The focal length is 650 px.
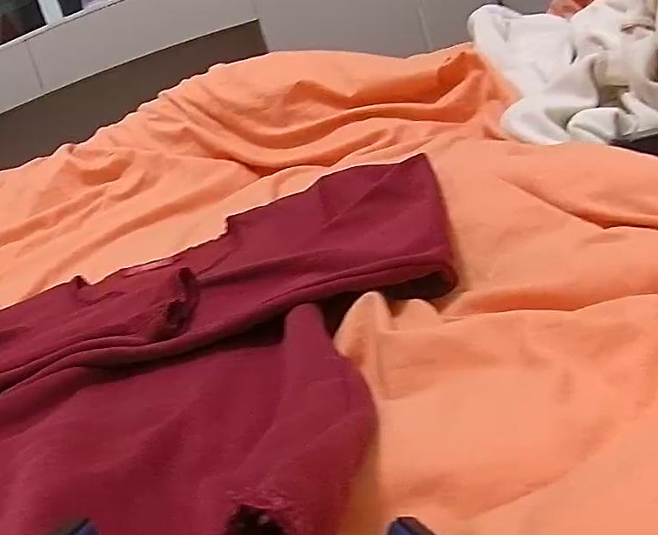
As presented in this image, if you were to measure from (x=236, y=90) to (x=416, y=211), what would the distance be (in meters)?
0.60

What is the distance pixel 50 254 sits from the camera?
79.9cm

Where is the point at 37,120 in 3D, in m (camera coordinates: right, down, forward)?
(-0.936, -0.516, 1.948)

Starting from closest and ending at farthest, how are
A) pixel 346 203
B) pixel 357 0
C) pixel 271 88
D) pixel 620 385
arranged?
pixel 620 385
pixel 346 203
pixel 271 88
pixel 357 0

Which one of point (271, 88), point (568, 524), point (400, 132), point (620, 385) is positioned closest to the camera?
point (568, 524)

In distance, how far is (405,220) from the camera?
0.46 m

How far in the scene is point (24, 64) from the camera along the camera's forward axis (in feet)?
5.76

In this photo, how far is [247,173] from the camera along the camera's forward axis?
3.049 ft

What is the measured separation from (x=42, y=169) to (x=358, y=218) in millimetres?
798

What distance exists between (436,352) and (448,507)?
0.12m

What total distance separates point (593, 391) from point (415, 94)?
2.306ft

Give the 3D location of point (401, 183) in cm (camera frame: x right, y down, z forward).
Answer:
(5.7, -6.6, 50.2)

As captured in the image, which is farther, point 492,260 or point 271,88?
point 271,88

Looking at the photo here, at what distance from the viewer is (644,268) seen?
36.4 centimetres

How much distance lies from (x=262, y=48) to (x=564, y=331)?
1830 mm

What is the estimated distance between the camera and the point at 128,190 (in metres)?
0.95

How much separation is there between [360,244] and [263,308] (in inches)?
3.77

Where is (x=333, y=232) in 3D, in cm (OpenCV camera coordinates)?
(0.4, -2.7, 49.2)

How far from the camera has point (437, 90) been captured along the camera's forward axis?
0.88m

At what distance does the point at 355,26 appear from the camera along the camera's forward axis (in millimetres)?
1878

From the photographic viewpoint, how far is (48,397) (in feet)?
1.14

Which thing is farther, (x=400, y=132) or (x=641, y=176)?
(x=400, y=132)

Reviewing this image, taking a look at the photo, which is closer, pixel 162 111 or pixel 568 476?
pixel 568 476
